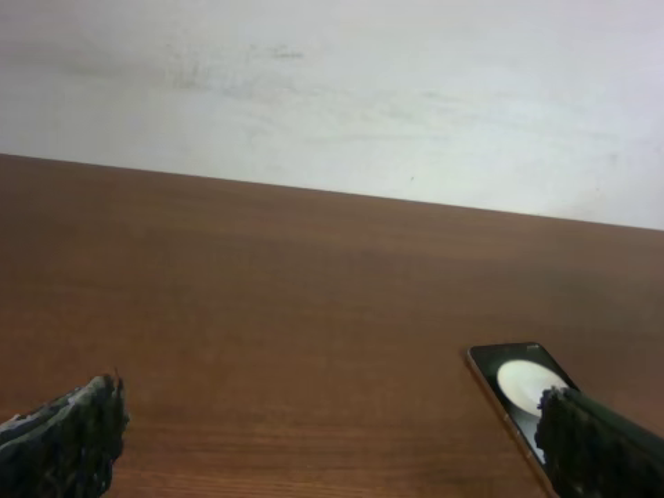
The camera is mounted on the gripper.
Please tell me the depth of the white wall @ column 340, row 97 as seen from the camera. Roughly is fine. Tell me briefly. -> From the viewpoint of this photo, the white wall @ column 340, row 97 is 57 centimetres away.
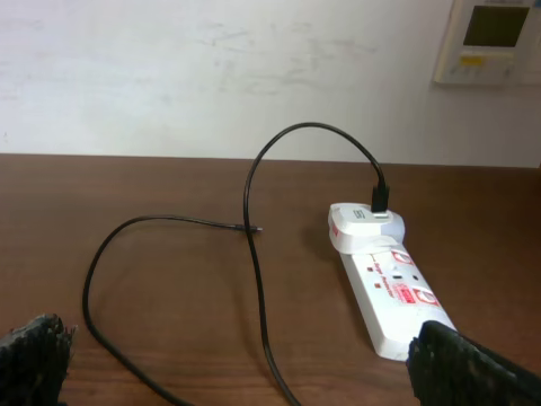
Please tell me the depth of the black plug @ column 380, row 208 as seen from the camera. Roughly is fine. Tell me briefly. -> From the viewpoint of this photo, the black plug @ column 380, row 208 is 38 centimetres away.
